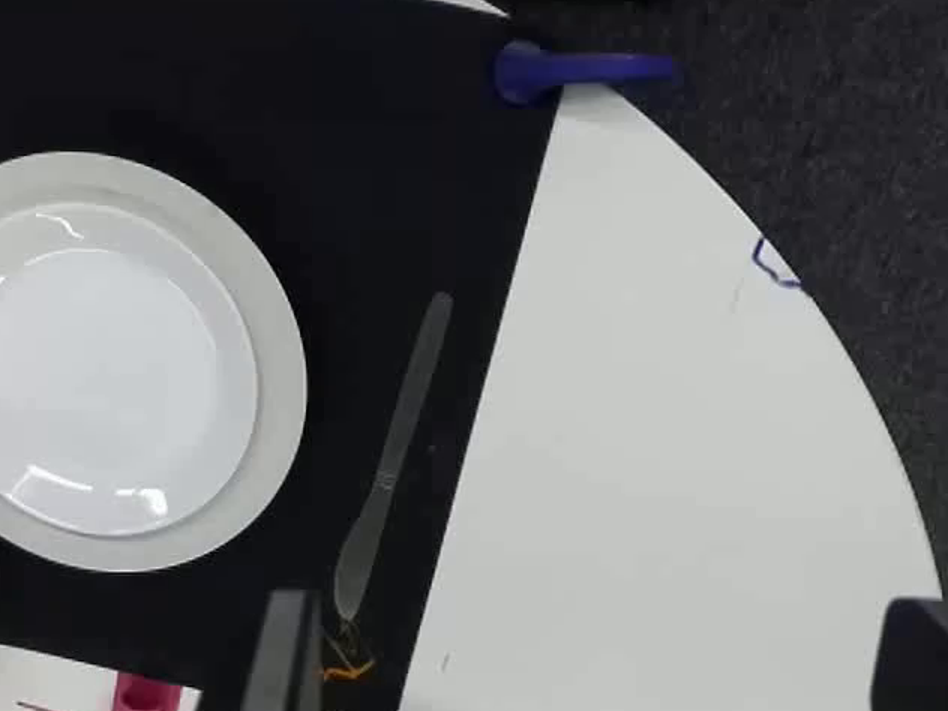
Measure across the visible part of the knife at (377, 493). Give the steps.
Physical span ≈ 21.3 cm
Edges: (339, 614), (440, 293)
Apparent span = √((440 − 339)² + (614 − 293)²) = 337 px
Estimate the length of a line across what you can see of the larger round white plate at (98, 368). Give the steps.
Physical span ≈ 24.3 cm
Edges: (96, 155), (96, 569)
Apparent span = 569 − 155 = 414 px
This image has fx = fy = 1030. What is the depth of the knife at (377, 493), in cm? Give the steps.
Distance = focal length × physical span ÷ apparent span = 1030 × 21.3 ÷ 337 = 65.1 cm
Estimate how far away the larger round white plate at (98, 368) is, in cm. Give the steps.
Distance = focal length × physical span ÷ apparent span = 1030 × 24.3 ÷ 414 = 60.5 cm
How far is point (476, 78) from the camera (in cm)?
53.3
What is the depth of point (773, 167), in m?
1.256
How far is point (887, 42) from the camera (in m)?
1.194
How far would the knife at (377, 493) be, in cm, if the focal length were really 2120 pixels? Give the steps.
Distance = focal length × physical span ÷ apparent span = 2120 × 21.3 ÷ 337 = 134.0 cm
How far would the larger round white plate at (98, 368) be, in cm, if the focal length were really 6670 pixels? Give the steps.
Distance = focal length × physical span ÷ apparent span = 6670 × 24.3 ÷ 414 = 391.5 cm
